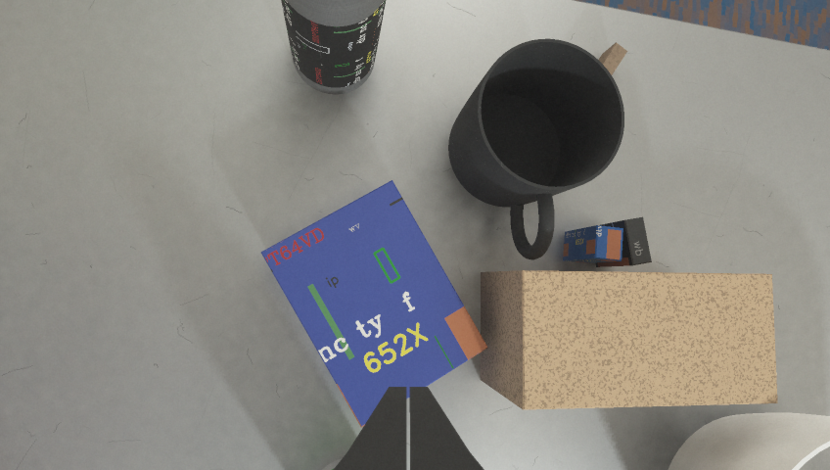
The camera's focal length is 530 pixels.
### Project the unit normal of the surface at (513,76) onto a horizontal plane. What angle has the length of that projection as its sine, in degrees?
Roughly 89°.

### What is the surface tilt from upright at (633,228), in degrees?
Roughly 90°.

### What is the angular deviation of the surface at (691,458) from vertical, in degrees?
Roughly 15°.

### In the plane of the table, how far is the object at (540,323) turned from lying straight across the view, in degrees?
Roughly 1°.

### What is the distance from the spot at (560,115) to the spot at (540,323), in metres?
Roughly 0.177 meters.

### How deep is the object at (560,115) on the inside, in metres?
Roughly 0.091 meters.

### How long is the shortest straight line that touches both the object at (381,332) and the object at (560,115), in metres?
Roughly 0.053 meters.

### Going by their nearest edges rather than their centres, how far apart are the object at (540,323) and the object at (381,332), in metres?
Roughly 0.008 meters.

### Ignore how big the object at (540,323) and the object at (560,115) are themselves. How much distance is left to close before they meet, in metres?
Roughly 0.008 meters.

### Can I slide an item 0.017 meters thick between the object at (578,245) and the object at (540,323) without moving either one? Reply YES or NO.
NO.

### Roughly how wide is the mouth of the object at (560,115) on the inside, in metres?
Roughly 0.092 meters.

